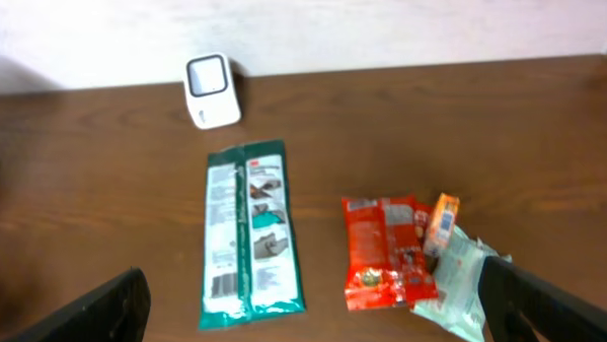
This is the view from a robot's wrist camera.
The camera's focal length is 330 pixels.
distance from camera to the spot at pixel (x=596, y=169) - 50.9 centimetres
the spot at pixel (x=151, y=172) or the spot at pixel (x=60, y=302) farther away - the spot at pixel (x=151, y=172)
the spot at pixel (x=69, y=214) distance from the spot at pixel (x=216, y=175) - 25.8 centimetres
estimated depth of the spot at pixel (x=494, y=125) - 58.0 centimetres
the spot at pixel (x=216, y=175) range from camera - 56.3 centimetres
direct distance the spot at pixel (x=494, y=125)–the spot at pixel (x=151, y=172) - 61.9 centimetres
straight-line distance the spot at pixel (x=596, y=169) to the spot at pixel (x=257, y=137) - 56.0 centimetres
